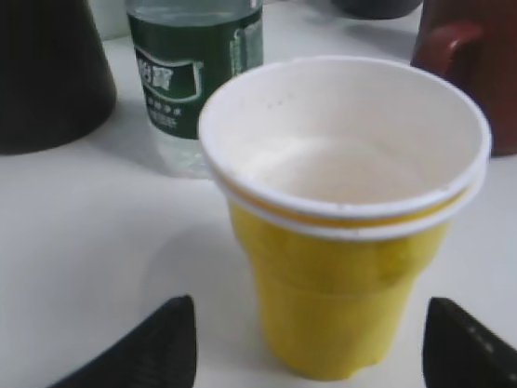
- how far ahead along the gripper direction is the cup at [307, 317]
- 0.006 m
